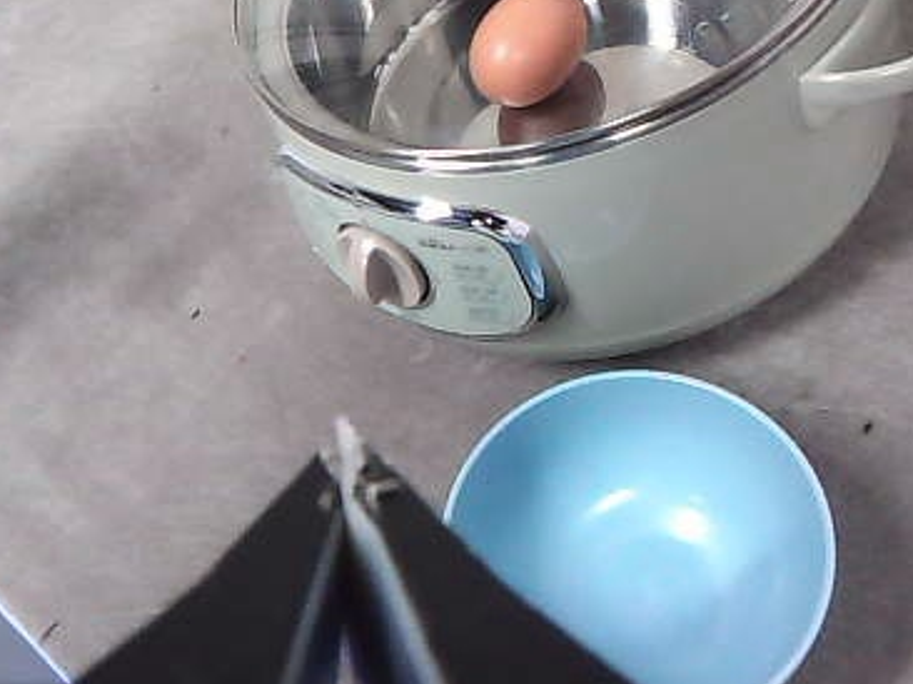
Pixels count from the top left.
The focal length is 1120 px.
If something struck the blue plate at (642,503) on its right as seen in the photo, would the blue plate at (642,503) move toward the middle or the edge of the frame?
the middle
If you were aiming the camera, would you swing it right or left to put the blue plate at (642,503) dead centre?
right
